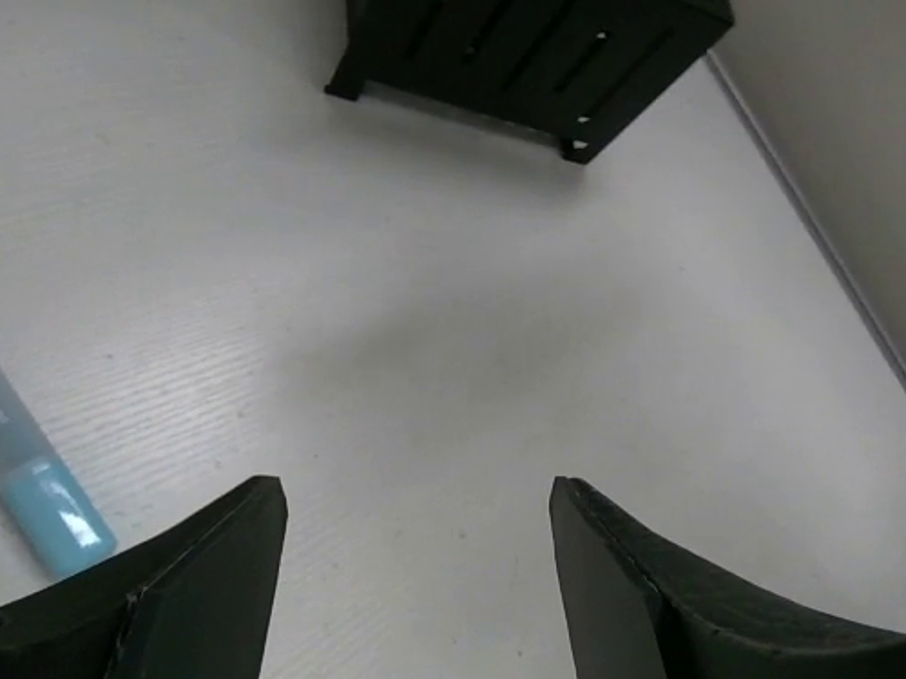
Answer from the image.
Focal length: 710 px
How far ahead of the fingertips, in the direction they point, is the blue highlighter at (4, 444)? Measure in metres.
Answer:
Still 0.073 metres.
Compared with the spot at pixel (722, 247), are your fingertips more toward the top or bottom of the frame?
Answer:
The fingertips are nearer the bottom of the frame than the spot at pixel (722, 247).
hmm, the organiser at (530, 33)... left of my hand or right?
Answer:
Going by the photo, right.
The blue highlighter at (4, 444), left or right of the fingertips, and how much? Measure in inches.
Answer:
That's 6.1 inches to the left.
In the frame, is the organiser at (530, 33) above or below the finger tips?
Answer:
In the frame, the organiser at (530, 33) is above the finger tips.
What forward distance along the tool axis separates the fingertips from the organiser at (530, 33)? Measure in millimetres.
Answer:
Still 307 millimetres.
